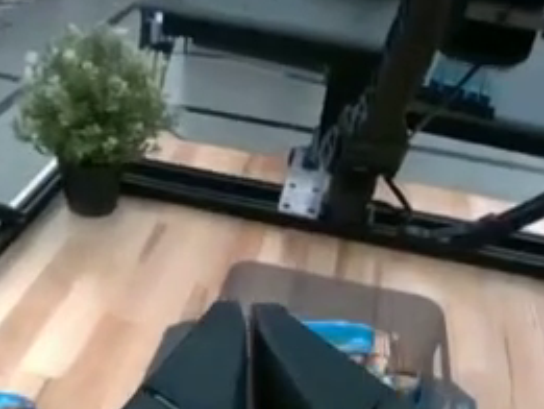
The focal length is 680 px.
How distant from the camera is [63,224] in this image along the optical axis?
65.5 centimetres

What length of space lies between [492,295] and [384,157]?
17.0 cm

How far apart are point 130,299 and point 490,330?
31.7 centimetres

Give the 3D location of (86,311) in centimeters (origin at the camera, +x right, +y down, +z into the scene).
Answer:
(-16.0, 9.2, 56.5)

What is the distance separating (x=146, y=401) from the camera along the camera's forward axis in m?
0.070

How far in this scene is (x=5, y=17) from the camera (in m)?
3.339

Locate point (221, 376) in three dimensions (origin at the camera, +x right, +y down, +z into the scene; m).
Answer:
(-0.006, 0.020, 0.077)

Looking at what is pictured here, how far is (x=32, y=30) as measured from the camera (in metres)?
3.251

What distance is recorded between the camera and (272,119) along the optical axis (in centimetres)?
264.7

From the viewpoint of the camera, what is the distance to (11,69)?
9.452ft

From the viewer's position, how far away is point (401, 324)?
23.57 inches

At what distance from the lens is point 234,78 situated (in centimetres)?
293.5

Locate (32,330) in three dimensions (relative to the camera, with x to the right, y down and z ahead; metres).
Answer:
(-0.199, 0.105, 0.538)

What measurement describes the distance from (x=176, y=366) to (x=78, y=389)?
1.492 feet

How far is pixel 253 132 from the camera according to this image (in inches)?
101.10

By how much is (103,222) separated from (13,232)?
9.0 cm

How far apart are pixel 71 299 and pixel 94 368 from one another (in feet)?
0.268
